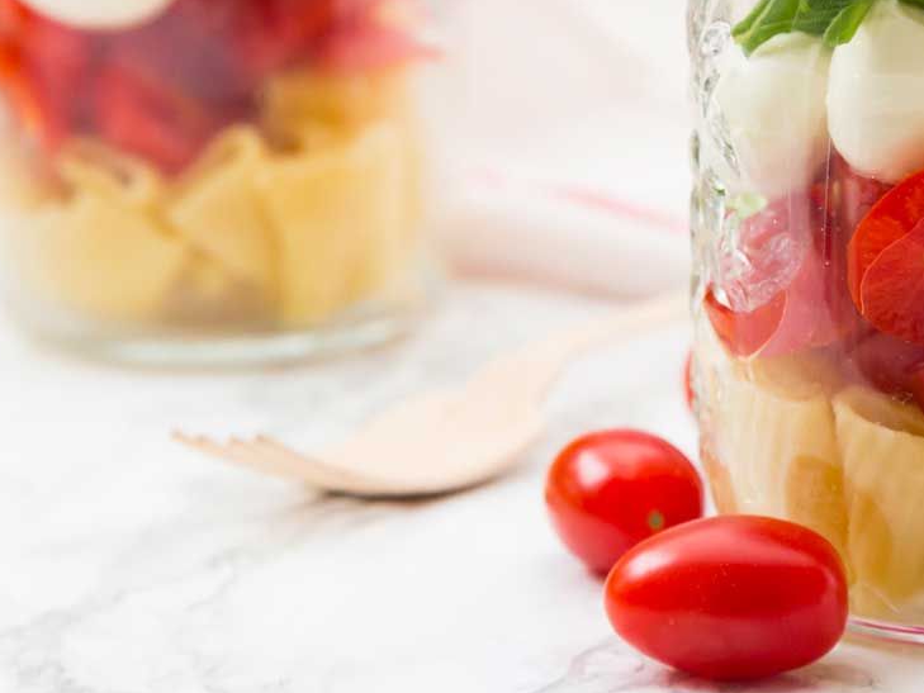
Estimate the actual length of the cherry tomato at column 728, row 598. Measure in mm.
29 mm.
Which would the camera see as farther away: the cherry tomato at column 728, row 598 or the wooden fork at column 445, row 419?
The wooden fork.
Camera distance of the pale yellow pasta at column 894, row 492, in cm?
43.9 cm.
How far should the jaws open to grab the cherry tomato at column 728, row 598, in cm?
2.0 cm.
